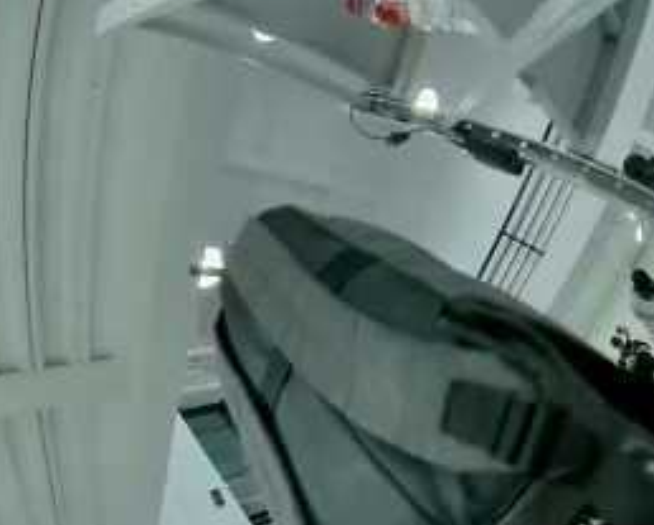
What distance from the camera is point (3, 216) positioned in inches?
52.72

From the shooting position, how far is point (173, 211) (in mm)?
1909

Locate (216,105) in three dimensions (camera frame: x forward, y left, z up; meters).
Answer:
(1.905, 0.508, 0.795)

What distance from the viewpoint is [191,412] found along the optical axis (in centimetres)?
462.5

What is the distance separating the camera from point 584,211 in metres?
4.127

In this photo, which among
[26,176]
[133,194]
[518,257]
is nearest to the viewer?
[26,176]

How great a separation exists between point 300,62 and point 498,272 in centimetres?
363.7

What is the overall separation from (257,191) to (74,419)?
77.80 inches

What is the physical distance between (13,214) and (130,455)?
177.9 cm

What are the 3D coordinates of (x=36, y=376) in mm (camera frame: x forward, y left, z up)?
(1547, 1473, -486)

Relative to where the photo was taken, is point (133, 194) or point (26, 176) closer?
point (26, 176)

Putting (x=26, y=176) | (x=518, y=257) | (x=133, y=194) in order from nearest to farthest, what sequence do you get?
(x=26, y=176), (x=133, y=194), (x=518, y=257)

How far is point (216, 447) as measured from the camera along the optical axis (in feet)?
13.811

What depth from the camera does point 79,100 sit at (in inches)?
57.00

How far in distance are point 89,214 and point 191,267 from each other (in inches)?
24.93

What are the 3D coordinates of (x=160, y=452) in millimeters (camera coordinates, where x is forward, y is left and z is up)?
(2340, 1196, -1327)

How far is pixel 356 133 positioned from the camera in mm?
3218

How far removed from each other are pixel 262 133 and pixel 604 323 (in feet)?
13.327

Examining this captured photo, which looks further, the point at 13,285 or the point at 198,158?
the point at 198,158

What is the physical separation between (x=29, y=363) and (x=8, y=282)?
46.5cm

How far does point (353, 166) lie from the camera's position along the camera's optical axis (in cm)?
332.9

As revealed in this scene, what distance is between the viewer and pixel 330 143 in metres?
3.086
